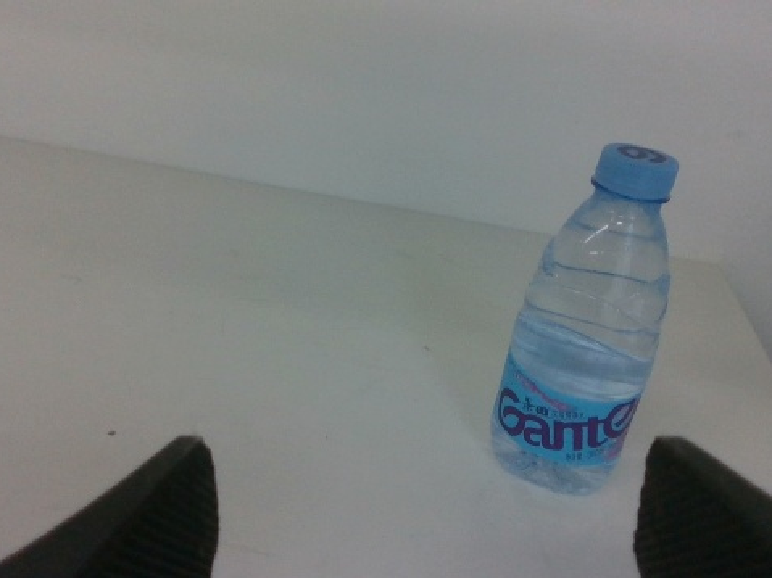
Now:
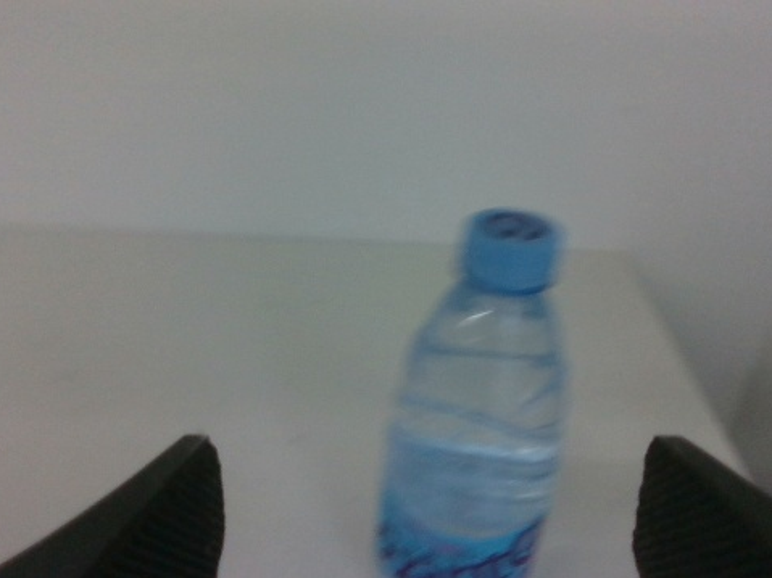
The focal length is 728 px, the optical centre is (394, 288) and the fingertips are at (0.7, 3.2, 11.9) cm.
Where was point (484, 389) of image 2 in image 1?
[603, 276]
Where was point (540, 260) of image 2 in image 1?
[662, 178]
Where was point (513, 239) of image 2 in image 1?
[639, 160]
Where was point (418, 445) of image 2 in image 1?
[543, 317]
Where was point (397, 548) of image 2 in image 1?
[514, 407]
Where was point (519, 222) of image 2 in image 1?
[645, 152]
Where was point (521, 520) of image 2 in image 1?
[619, 396]
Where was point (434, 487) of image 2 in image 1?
[551, 353]
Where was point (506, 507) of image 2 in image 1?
[608, 382]
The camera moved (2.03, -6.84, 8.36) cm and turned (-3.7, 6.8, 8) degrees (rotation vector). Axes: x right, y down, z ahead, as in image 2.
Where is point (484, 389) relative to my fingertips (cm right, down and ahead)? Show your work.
Match in image 1: (603, 276)
Lens distortion: small
With the camera's turn undone = (603, 276) rotated by (3.7, -6.8, -8) degrees = (506, 207)
Shift in y = 207 − 389 = -182 px
Pixels from centre = 207 − 288 = -81 px
Depth = (focal length × move down − pixels from centre × move ahead) / shift = (728 × (-6.84) − (-81) × 8.36) / (-182) = (-4979.52 − (-677.16)) / (-182) = -4302.36 / (-182) = 23.6 cm
Right of the camera = (x − centre x) × depth / focal length = (484 − 394) × 23.6 / 728 = 2.9 cm
Down from the camera = (y − centre y) × depth / focal length = (389 − 288) × 23.6 / 728 = 3.3 cm
From the fingertips = (right, down, depth) − fingertips = (2.9, 3.3, 23.6) − (0.7, 3.2, 11.9) = (2.2, 0.1, 11.7) cm
Between the fingers? no
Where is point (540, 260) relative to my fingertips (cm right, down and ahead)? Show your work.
Match in image 1: (662, 178)
Lens distortion: small
With the camera's turn undone = (662, 178) rotated by (3.7, -6.8, -8) degrees = (550, 104)
Shift in y = 104 − 260 = -156 px
Pixels from centre = 104 − 288 = -184 px
Depth = (focal length × move down − pixels from centre × move ahead) / shift = (728 × (-6.84) − (-184) × 8.36) / (-156) = (-4979.52 − (-1538.24)) / (-156) = -3441.28 / (-156) = 22.1 cm
Right of the camera = (x − centre x) × depth / focal length = (540 − 394) × 22.1 / 728 = 4.4 cm
Down from the camera = (y − centre y) × depth / focal length = (260 − 288) × 22.1 / 728 = -0.9 cm
From the fingertips = (right, down, depth) − fingertips = (4.4, -0.9, 22.1) − (0.7, 3.2, 11.9) = (3.7, -4.1, 10.2) cm
Between the fingers? no
